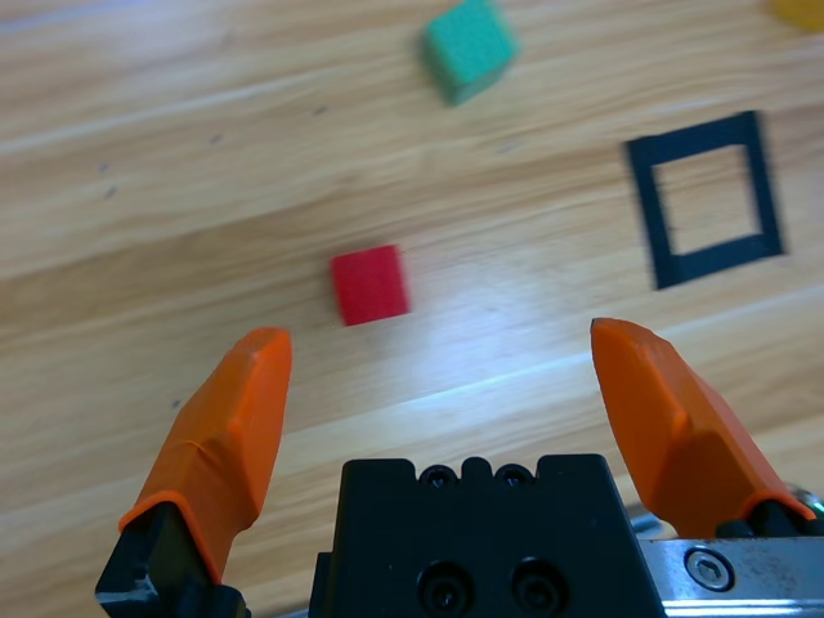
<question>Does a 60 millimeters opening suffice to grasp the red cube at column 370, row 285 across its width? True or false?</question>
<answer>True.</answer>
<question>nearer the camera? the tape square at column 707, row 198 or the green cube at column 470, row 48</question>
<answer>The green cube.</answer>
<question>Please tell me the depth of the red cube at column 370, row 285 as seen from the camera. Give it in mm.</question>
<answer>284 millimeters.</answer>
